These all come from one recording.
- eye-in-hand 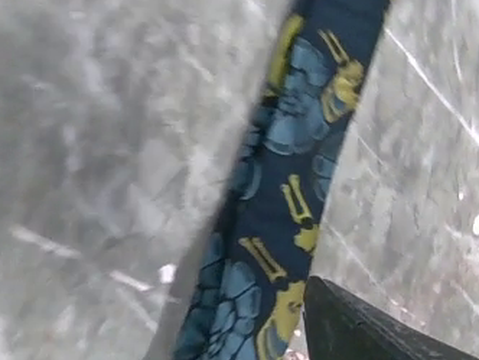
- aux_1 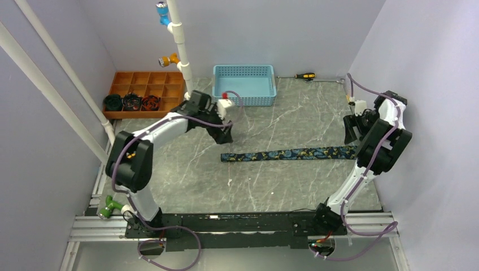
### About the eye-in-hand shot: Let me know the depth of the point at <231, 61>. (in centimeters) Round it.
26 cm

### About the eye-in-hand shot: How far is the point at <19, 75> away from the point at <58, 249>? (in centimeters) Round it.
7 cm

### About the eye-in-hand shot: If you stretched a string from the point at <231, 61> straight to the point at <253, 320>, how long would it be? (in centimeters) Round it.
10 cm

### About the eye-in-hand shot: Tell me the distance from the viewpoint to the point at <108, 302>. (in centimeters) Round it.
23 cm

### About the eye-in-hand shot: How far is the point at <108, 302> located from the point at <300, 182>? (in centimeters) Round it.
9 cm

